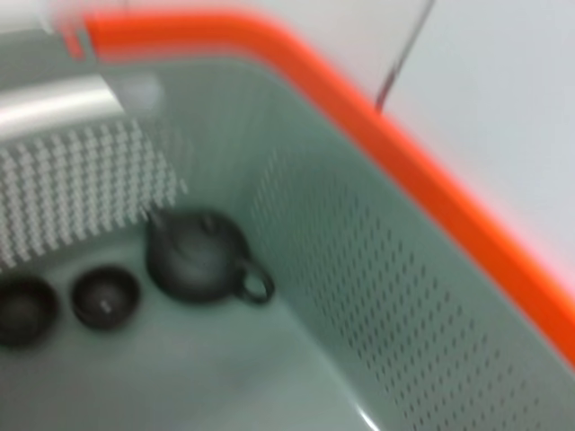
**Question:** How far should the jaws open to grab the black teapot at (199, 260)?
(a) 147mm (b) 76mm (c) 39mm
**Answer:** b

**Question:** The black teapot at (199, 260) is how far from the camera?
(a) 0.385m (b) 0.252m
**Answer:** a

